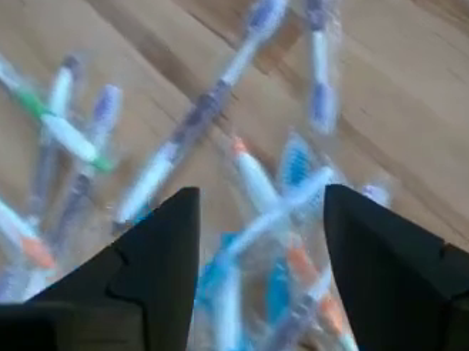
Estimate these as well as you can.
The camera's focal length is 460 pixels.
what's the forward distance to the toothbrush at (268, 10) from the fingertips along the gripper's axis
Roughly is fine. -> Something like 0.21 metres.
